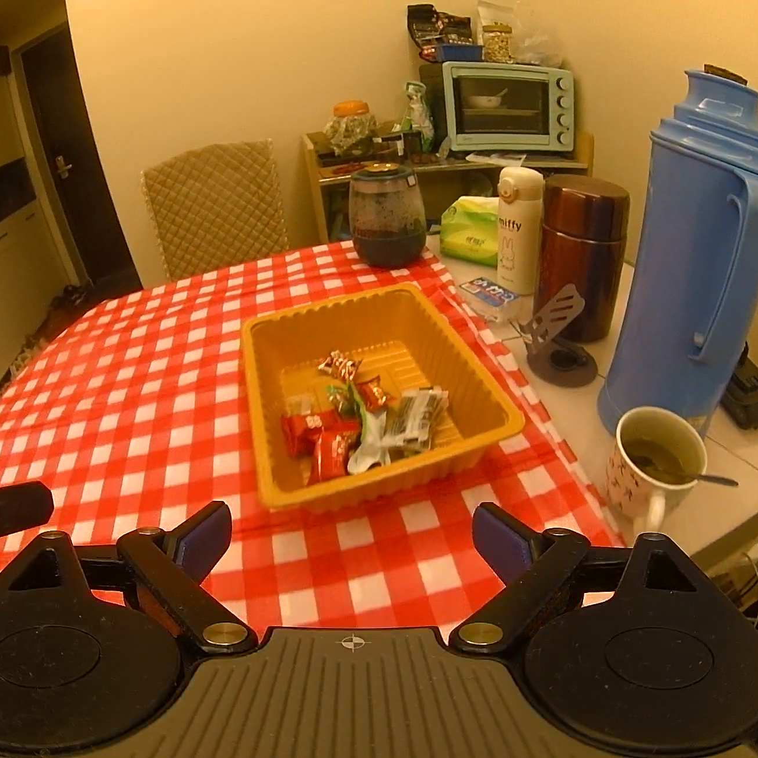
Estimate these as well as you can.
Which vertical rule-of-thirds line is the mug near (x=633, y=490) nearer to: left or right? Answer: right
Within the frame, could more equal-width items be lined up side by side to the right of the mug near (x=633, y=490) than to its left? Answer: no
